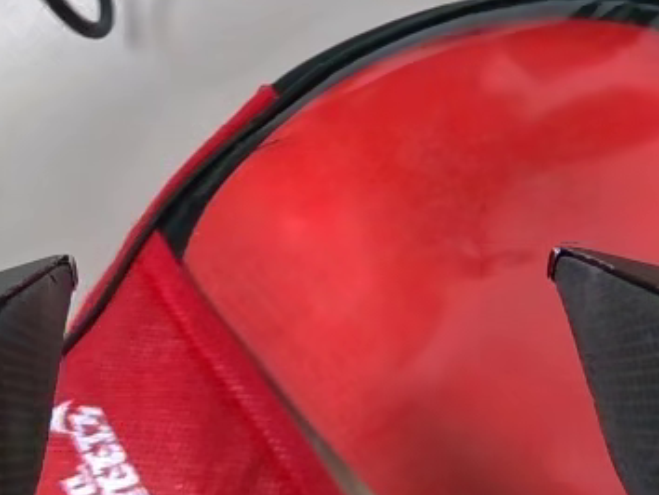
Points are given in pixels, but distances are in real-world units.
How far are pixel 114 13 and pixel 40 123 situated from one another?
50mm

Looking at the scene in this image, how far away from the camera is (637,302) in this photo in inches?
3.50

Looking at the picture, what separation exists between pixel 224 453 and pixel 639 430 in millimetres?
89

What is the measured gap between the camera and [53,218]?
0.210 metres

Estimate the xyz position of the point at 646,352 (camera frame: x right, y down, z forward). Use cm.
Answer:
(3.5, 1.2, 8.7)

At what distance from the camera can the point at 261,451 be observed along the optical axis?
15.4 cm

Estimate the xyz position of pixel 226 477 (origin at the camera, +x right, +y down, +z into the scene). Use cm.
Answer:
(-2.2, 4.7, 15.2)

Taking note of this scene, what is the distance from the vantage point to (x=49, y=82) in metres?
0.237

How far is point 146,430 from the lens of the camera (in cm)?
15.5

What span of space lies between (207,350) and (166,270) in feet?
0.074

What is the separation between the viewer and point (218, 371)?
16.0 centimetres

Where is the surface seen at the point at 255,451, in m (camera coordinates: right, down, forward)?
(-0.016, 0.042, 0.154)

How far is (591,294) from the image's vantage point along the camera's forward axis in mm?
101

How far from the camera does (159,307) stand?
166 mm

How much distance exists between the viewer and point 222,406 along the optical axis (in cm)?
15.7
